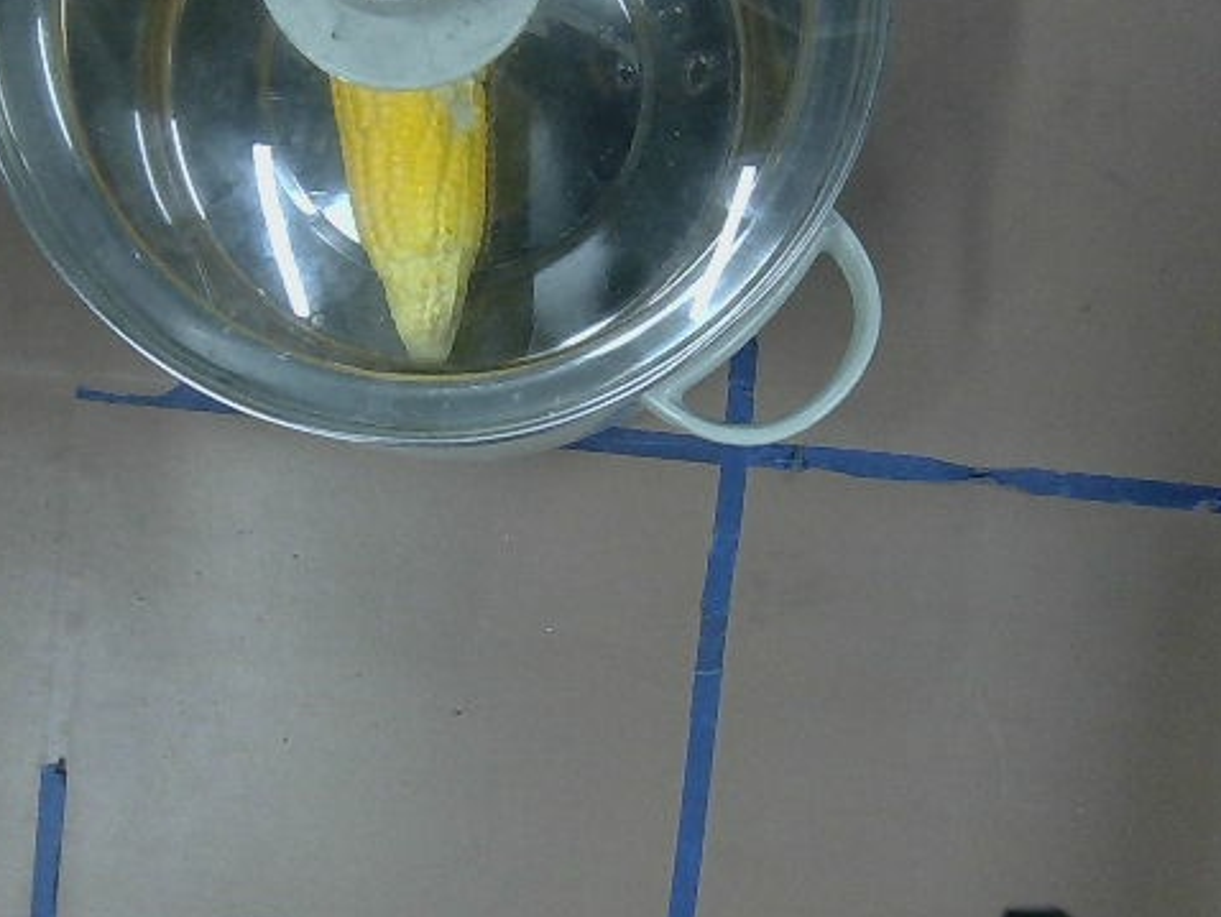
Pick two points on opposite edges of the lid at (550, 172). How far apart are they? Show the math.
Actual size ≈ 21.7 cm
Edges: (3, 172), (846, 172)
Size in pixels = 846 - 3 = 843 px
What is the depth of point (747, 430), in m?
0.338
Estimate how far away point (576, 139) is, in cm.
40.7
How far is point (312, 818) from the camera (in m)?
0.459
